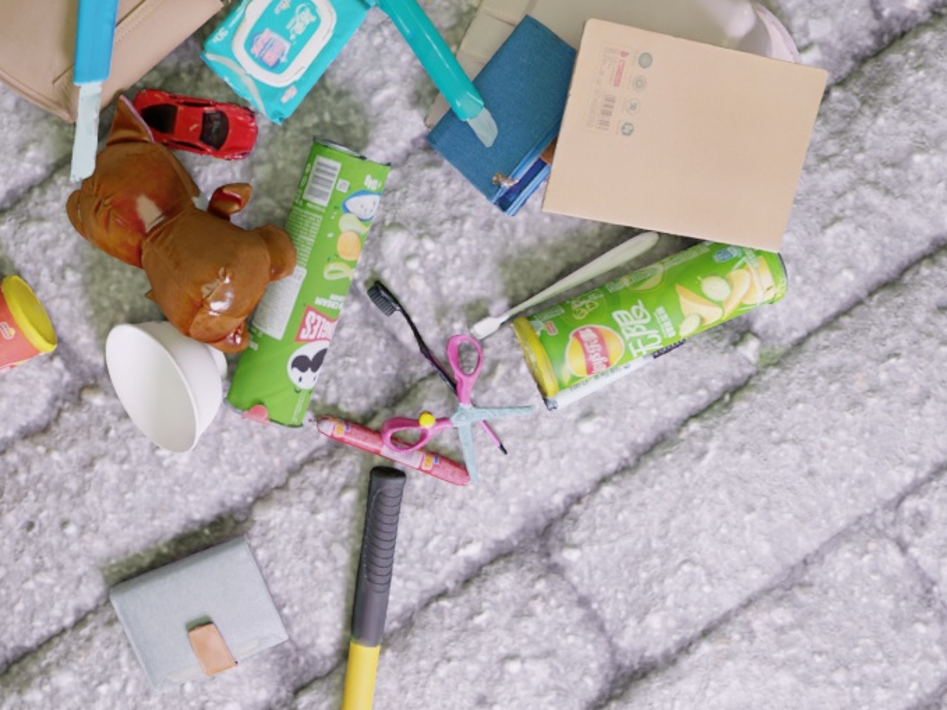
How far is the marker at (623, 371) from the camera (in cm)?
109.2
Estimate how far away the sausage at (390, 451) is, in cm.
109.8
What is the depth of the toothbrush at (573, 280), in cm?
108.7
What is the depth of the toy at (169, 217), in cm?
102.1
